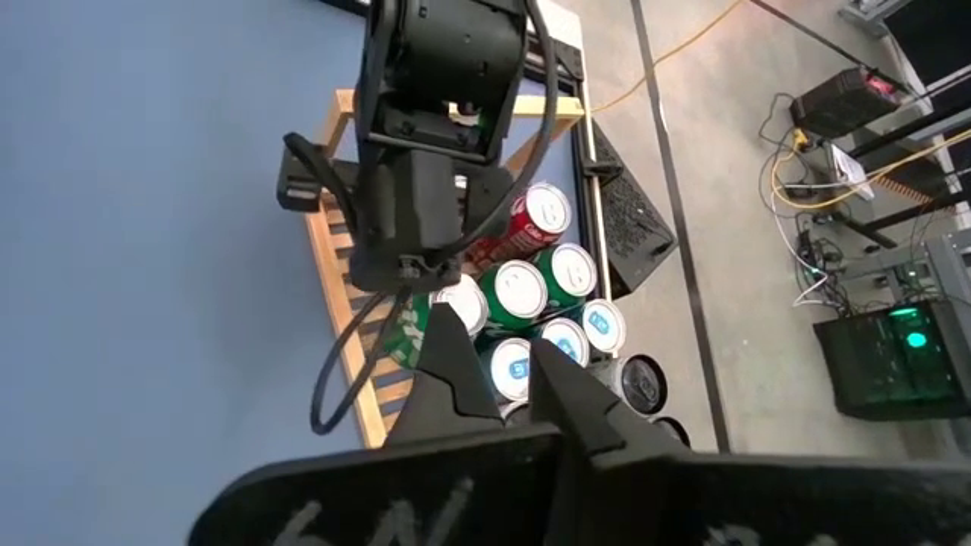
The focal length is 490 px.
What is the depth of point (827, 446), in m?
2.30
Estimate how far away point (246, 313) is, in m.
0.44
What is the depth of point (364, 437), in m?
0.45
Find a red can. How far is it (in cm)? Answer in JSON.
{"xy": [540, 213], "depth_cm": 48.7}
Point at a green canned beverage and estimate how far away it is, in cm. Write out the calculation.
Location: (565, 263)
Endpoints: (558, 246), (576, 304)
Size in pixels = √((576 − 558)² + (304 − 246)²) = 61 px
Physical size ≈ 6.0 cm
Depth = focal length × physical size ÷ size in pixels = 490 × 6.0 ÷ 61 = 48.2 cm
